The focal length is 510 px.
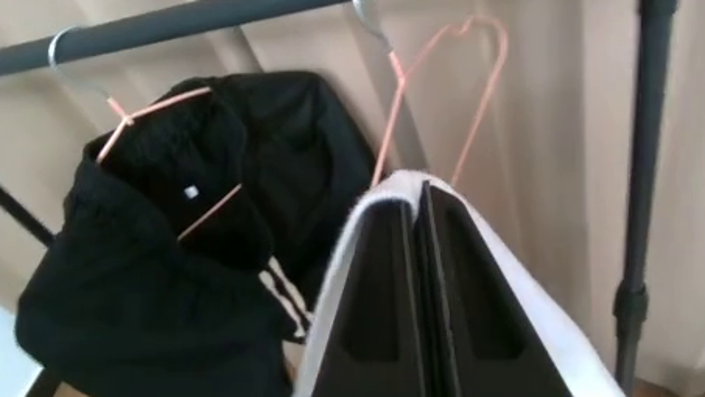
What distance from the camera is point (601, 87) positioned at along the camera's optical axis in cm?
58.0

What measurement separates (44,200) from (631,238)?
3.683ft

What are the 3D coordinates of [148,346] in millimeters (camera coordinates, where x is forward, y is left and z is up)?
(522, 211, -153)

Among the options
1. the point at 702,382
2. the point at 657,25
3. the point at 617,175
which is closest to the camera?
the point at 657,25

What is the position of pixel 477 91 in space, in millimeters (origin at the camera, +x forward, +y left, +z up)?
(666, -164, 141)

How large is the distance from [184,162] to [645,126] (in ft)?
1.450

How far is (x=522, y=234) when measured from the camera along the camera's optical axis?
0.867m

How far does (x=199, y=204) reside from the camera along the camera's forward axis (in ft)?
1.856

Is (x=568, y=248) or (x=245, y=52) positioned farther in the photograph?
(x=568, y=248)

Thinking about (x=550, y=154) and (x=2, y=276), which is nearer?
(x=550, y=154)

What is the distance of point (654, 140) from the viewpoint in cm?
35.0

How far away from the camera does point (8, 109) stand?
0.897 meters

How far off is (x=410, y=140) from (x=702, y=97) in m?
0.369

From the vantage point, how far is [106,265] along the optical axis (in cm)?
48.9

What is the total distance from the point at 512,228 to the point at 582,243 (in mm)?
119

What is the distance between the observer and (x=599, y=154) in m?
0.645

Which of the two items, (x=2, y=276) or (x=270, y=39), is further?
(x=2, y=276)

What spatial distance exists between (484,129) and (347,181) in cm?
21.0

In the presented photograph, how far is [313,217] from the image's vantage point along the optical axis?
0.649 m

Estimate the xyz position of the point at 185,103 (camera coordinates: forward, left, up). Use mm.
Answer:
(540, 173, 99)

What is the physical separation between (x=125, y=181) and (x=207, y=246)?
0.109m

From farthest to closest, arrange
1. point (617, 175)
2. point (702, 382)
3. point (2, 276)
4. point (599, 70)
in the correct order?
point (2, 276) → point (702, 382) → point (617, 175) → point (599, 70)

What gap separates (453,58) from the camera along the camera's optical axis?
24.67 inches
